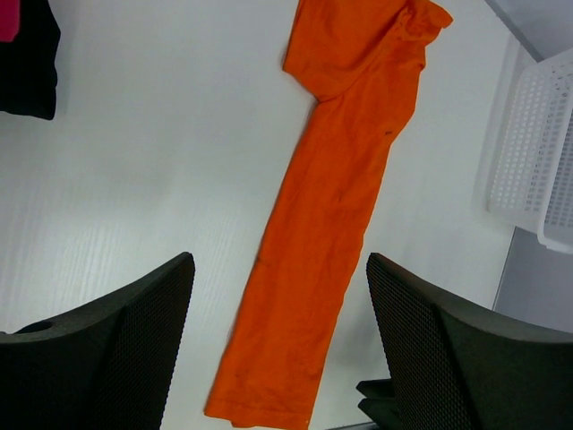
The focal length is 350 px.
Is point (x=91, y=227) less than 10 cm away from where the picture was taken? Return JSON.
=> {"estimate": false}
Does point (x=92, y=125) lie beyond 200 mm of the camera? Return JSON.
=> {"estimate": true}
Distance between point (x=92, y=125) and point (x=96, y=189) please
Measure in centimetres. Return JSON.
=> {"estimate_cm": 5.3}
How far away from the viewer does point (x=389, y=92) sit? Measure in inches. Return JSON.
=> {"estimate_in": 17.4}
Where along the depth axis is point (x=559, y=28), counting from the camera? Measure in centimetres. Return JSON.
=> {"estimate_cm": 60.7}
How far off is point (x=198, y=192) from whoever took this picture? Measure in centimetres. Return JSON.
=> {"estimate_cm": 34.7}
